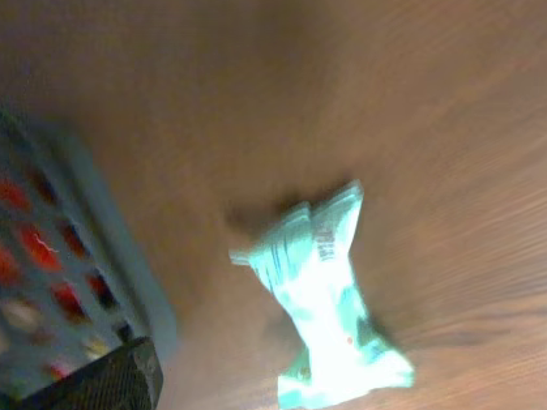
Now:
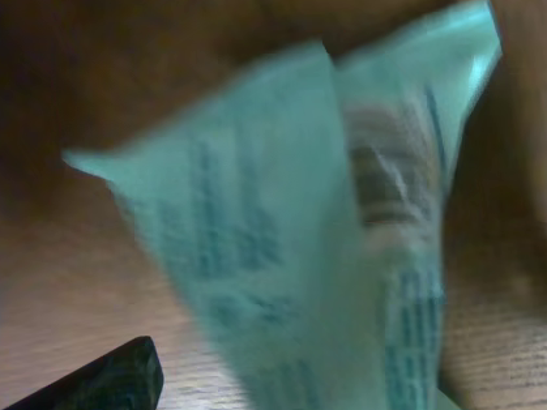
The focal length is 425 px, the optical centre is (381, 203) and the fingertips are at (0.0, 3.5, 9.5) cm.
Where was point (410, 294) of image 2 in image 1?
[342, 285]
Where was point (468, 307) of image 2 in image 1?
[376, 294]
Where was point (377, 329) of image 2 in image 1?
[332, 299]
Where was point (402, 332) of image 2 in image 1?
[340, 296]
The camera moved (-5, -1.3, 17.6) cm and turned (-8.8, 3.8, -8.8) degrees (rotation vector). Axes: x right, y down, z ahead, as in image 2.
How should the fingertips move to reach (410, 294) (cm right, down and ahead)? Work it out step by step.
Same point in image 1: (342, 285)
Lens distortion: small
Corrected for the turn = (342, 285) rotated by (8.8, -3.8, 8.8) degrees = (307, 210)
Shift in x = 307 − 410 = -103 px
Pixels from centre = 307 − 381 = -74 px
Depth = (focal length × move right − pixels from centre × move ahead) ÷ shift = (425 × (-5) − (-74) × 17.6) ÷ (-103) = (-2125 − (-1302.4)) ÷ (-103) = -822.6 ÷ (-103) = 8.0 cm
Right of the camera = (x − centre x) × depth ÷ focal length = (410 − 381) × 8.0 ÷ 425 = 0.5 cm
Down from the camera = (y − centre y) × depth ÷ focal length = (294 − 203) × 8.0 ÷ 425 = 1.7 cm
Offset = (right, down, depth) − fingertips = (0.5, 1.7, 8.0) − (0.0, 3.5, 9.5) = (0.5, -1.8, -1.5) cm
Between the fingers? no
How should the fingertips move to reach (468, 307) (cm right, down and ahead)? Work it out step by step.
Same point in image 1: (376, 294)
Lens distortion: small
Corrected for the turn = (376, 294) rotated by (8.8, -3.8, 8.8) degrees = (339, 224)
Shift in x = 339 − 468 = -129 px
Pixels from centre = 339 − 381 = -42 px
Depth = (focal length × move right − pixels from centre × move ahead) ÷ shift = (425 × (-5) − (-42) × 17.6) ÷ (-129) = (-2125 − (-739.2)) ÷ (-129) = -1385.8 ÷ (-129) = 10.7 cm
Right of the camera = (x − centre x) × depth ÷ focal length = (468 − 381) × 10.7 ÷ 425 = 2.2 cm
Down from the camera = (y − centre y) × depth ÷ focal length = (307 − 203) × 10.7 ÷ 425 = 2.6 cm
Offset = (right, down, depth) − fingertips = (2.2, 2.6, 10.7) − (0.0, 3.5, 9.5) = (2.2, -0.9, 1.2) cm
Between the fingers? maybe
